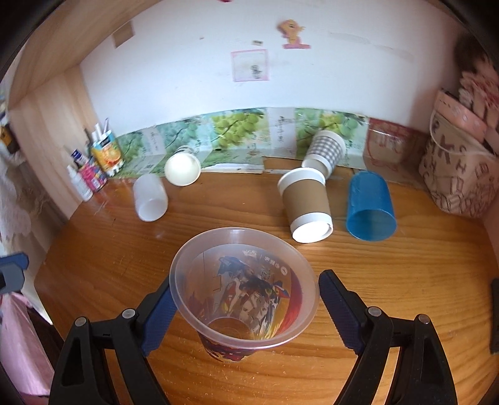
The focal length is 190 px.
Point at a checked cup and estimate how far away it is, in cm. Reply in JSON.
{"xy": [323, 150], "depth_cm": 30.2}
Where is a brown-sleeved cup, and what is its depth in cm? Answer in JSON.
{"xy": [307, 206], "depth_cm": 22.7}
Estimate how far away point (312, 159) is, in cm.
30.3
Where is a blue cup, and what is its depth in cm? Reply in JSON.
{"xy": [369, 207], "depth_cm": 20.6}
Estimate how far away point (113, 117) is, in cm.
43.0
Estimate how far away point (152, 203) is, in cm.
29.7
